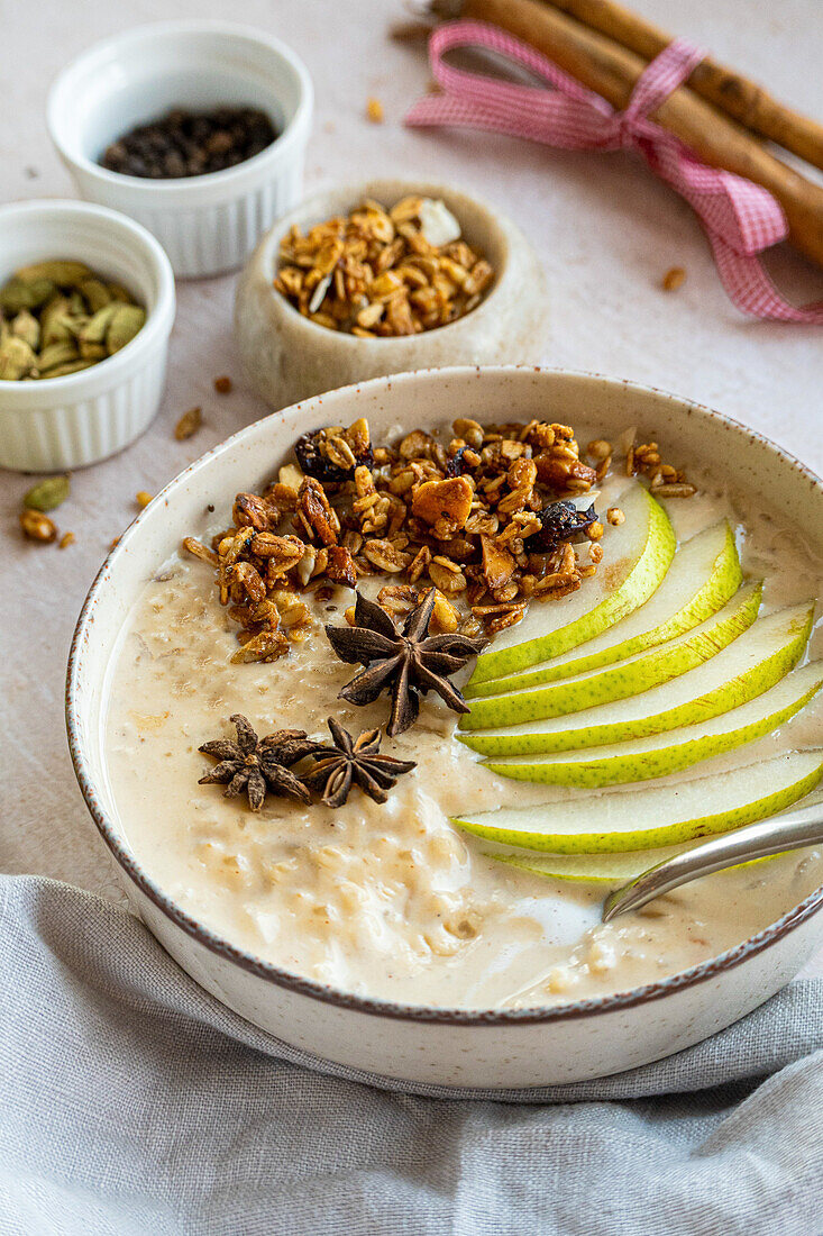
[request] The star anise pod located at [401, 659] and the white ramekin located at [193, 83]: distance, in centimetres? Leave out the unit.
[reply] 21.6
[request] Can you measure the small stone bowl of granola located at [385, 289] to point [437, 990], in centimetres? Leave out the unit.
[reply] 17.8
[request] Quick one: depth of the white ramekin located at [193, 83], in centimetres? Leave out the unit.
[reply] 50.7
[request] What's the depth to the green pear slice located at [667, 699], in centimetres? Leave out the unit.
[reply] 36.3
[request] From where this photo was taken, how far away is the star anise pod located at [401, 659], in centimetres? Leave out the unit.
[reply] 36.5
[request] What's the length of the vector from point [267, 909] to the green pear slice located at [667, 699], in centimetres? Leave out the unit.
[reply] 8.7
